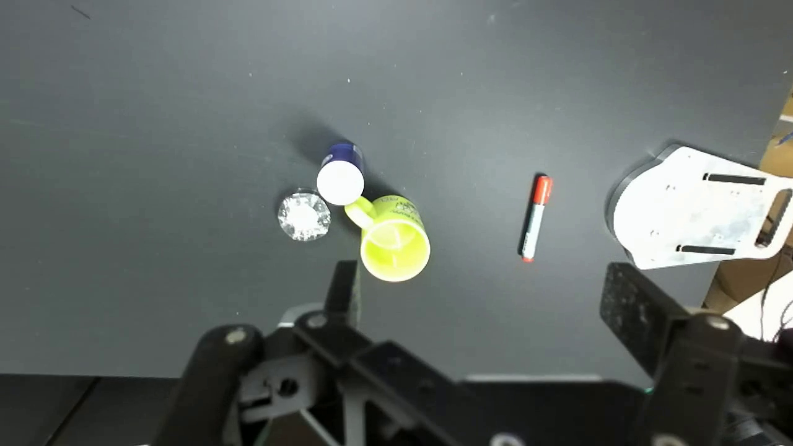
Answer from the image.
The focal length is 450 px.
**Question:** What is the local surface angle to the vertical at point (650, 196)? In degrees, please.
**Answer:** Approx. 90°

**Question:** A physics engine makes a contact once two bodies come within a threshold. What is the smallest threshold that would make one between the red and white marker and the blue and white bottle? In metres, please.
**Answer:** Approx. 0.248 metres

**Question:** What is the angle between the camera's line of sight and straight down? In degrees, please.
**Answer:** Approx. 23°

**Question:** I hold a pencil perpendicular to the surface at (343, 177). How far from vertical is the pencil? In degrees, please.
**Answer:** Approx. 3°

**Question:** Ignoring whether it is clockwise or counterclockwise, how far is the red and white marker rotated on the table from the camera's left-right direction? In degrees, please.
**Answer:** Approx. 84°

